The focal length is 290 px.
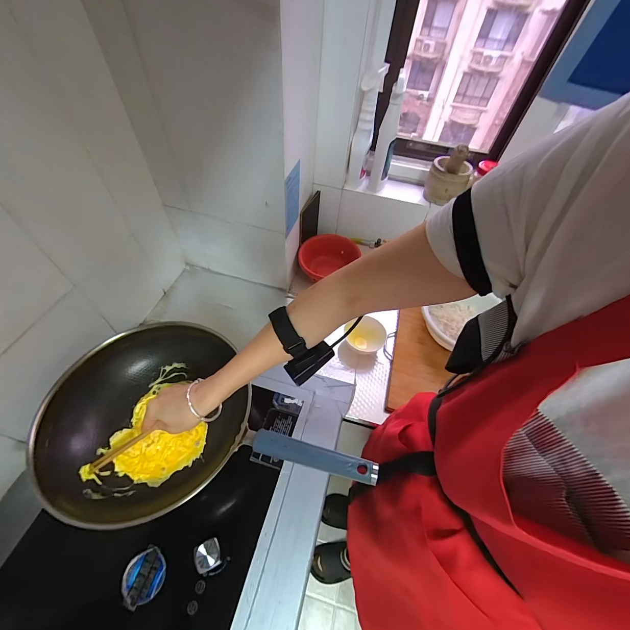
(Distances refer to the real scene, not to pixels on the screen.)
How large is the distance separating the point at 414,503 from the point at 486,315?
0.819 feet

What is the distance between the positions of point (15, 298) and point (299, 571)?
0.66 m

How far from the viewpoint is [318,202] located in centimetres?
87.6

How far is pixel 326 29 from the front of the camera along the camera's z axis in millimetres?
661

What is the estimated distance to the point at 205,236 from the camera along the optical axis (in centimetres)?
76.7

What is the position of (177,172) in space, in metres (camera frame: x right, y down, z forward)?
(-0.307, -0.318, 0.637)

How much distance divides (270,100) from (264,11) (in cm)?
11.2

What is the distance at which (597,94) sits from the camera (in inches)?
24.33

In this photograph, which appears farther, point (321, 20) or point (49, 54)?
point (321, 20)

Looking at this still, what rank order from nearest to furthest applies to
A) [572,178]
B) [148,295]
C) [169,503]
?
[572,178] < [169,503] < [148,295]

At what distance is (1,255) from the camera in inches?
17.88

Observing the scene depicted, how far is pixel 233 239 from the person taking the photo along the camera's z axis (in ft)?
2.48

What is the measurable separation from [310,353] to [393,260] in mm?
162

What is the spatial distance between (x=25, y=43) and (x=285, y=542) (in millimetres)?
869

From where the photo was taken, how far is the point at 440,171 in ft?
2.41

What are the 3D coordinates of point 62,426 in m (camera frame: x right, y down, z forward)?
(-0.411, 0.181, 0.464)

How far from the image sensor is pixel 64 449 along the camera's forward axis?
0.45m

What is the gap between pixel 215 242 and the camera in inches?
30.70

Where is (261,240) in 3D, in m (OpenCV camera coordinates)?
(-0.138, -0.193, 0.735)

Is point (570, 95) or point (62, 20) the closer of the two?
point (62, 20)

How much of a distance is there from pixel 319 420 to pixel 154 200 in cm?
66.2

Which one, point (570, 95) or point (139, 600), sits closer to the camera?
point (139, 600)

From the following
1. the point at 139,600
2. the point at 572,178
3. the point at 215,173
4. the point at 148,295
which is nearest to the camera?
the point at 572,178
